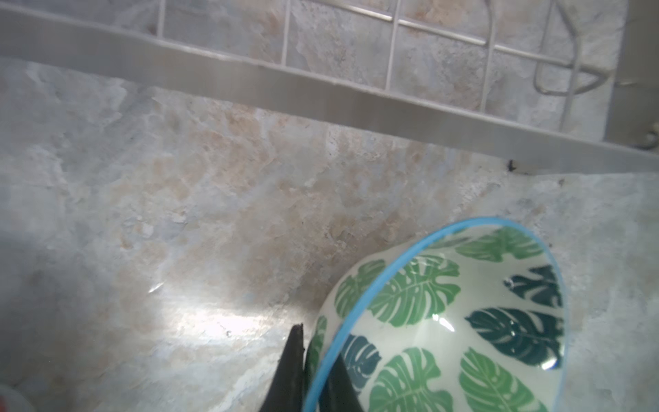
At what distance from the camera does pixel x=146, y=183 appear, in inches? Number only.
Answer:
4.5
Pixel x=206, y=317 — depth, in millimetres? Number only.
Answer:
123
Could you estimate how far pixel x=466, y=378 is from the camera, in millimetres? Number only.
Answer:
116
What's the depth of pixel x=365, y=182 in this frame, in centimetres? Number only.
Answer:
12.9
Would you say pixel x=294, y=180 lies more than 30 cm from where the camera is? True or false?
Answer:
false
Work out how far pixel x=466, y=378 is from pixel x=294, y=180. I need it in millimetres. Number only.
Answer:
129
